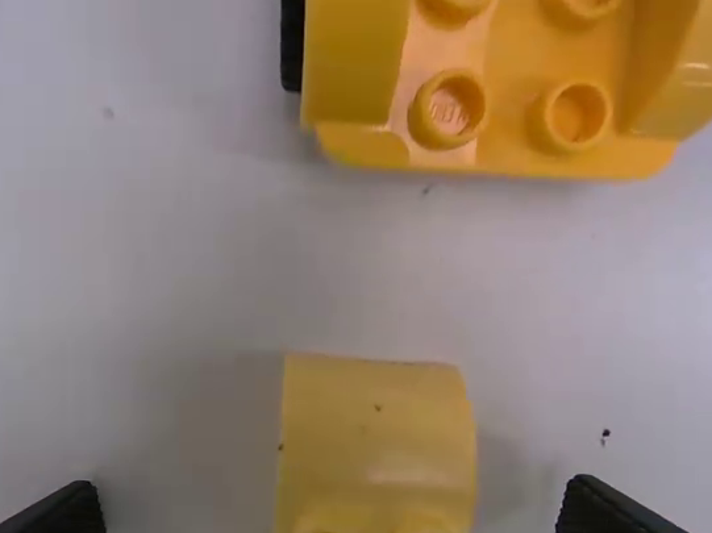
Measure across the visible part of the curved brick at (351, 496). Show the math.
Actual size ≈ 3.0 cm
Opposite edges: (276, 491), (473, 506)
Size in pixels = √((473 - 276)² + (506 - 491)²) = 198 px
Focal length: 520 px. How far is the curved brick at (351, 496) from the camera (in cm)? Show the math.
Depth = focal length · actual size / size in pixels = 520 · 3.0 / 198 = 7.9 cm
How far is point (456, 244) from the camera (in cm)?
9.2
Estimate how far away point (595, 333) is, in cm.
9.7
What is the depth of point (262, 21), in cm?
8.2
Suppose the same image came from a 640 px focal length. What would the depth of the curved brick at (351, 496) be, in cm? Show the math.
Depth = focal length · actual size / size in pixels = 640 · 3.0 / 198 = 9.7 cm
